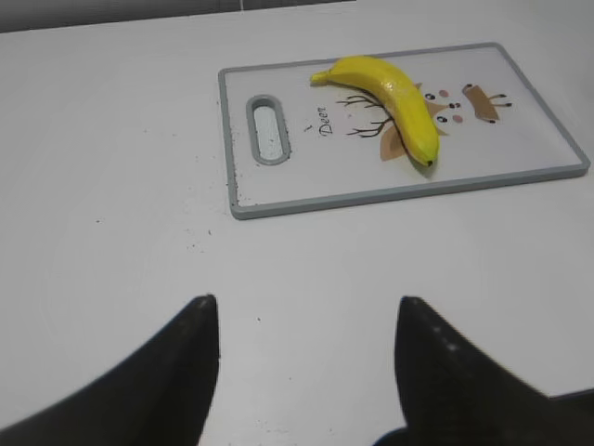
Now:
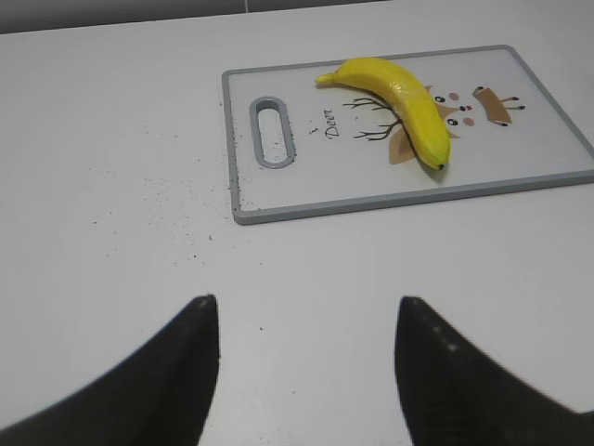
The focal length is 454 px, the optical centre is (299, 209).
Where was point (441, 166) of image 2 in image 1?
[430, 163]
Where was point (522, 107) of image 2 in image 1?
[509, 104]
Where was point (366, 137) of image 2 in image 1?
[358, 134]
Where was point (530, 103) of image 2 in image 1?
[517, 100]
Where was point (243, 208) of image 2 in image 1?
[241, 204]
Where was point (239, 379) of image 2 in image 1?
[239, 367]
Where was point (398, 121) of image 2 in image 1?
[390, 118]
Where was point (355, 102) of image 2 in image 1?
[347, 100]
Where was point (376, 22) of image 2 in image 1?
[368, 21]
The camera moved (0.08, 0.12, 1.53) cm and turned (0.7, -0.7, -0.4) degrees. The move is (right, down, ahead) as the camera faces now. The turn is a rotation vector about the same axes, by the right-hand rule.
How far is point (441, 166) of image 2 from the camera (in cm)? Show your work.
Same point in image 1: (430, 163)
Lens distortion: small
Without the rotation = (430, 163) rotated by (-0.7, 0.7, 0.4) degrees = (436, 169)
Parallax in x = 436 - 441 = -5 px, too small to triangulate
Depth ~ 42.2 cm
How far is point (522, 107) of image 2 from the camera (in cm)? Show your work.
Same point in image 1: (509, 104)
Lens distortion: small
Without the rotation = (509, 104) rotated by (-0.7, 0.7, 0.4) degrees = (516, 111)
Parallax in x = 516 - 522 = -6 px, too small to triangulate
Depth ~ 49.2 cm
